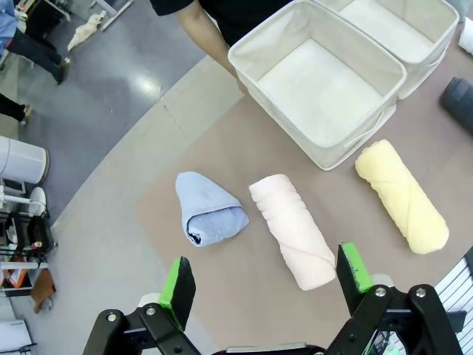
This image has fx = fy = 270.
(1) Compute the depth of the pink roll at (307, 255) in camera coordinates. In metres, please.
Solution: 0.43 m.
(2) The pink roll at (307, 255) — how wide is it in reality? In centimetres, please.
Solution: 7 cm.
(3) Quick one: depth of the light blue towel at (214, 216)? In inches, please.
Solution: 18 in.
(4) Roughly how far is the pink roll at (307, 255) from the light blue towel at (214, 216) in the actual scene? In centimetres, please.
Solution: 17 cm.
